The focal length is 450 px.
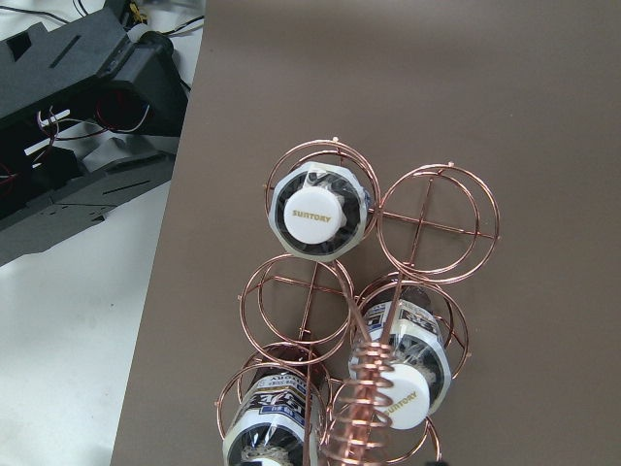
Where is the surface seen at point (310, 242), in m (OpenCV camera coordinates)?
(-0.001, 0.004, 0.253)

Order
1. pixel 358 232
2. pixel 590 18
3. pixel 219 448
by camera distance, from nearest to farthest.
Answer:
pixel 358 232 < pixel 590 18 < pixel 219 448

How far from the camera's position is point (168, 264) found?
1.571 ft

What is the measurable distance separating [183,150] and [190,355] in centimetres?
21.7

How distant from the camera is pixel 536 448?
1.451 ft

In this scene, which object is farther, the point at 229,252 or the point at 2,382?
the point at 2,382

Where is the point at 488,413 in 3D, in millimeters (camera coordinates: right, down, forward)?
(176, 175, 446)

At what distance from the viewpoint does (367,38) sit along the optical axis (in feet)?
1.46

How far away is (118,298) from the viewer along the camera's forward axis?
0.59 metres

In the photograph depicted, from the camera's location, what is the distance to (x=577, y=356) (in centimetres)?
43.4

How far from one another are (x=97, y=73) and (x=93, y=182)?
0.10 m

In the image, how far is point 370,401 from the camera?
251 mm

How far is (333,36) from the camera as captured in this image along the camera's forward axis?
1.471 feet

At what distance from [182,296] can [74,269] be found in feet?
0.72

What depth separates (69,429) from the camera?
615 millimetres

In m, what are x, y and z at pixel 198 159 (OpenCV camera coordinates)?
(-0.117, -0.079, 0.470)

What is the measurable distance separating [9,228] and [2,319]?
0.781 ft

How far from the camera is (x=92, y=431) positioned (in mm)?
609

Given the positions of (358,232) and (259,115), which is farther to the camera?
(259,115)

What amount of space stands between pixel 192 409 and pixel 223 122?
30.4cm

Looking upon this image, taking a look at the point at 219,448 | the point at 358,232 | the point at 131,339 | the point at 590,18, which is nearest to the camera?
the point at 358,232

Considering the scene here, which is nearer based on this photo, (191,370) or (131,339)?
(191,370)

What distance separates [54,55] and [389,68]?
330mm
